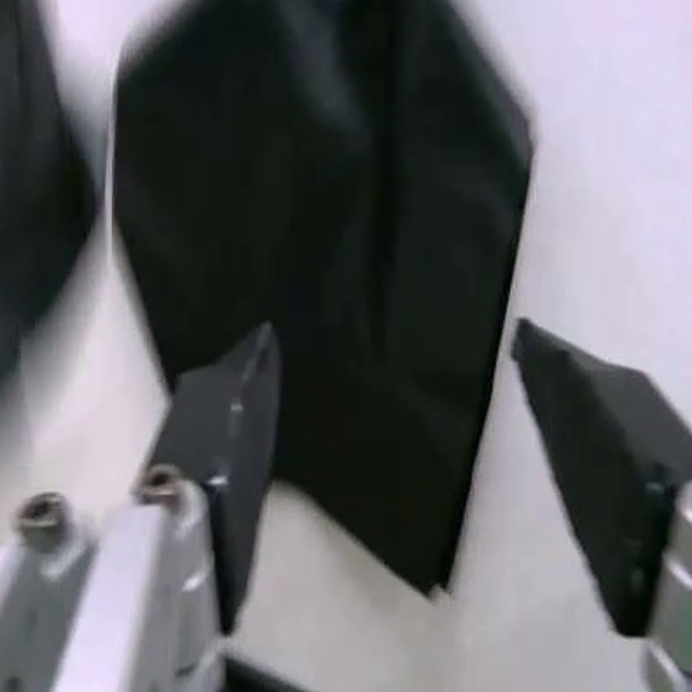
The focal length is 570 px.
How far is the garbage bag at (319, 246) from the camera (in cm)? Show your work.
Real size ≈ 29.0 cm
Edge pixels: (113, 213), (508, 278)
Size in pixels = √((508 - 113)² + (278 - 213)²) = 400 px
Depth = focal length × real size / size in pixels = 570 × 29.0 / 400 = 41.3 cm
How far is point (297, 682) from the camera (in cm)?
54.0
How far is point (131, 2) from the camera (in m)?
0.440
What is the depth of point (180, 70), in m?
0.400
